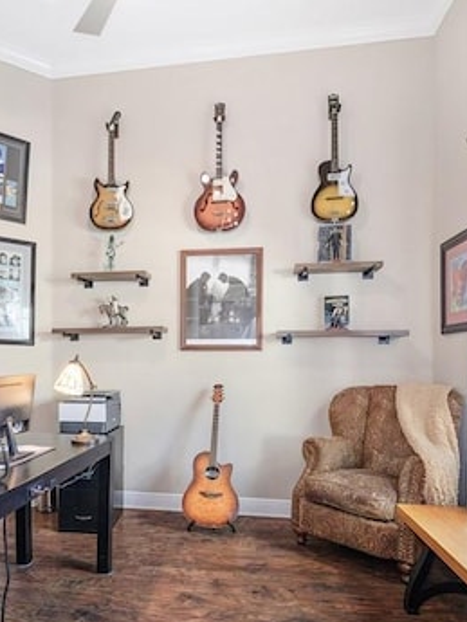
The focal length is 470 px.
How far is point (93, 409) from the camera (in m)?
3.09
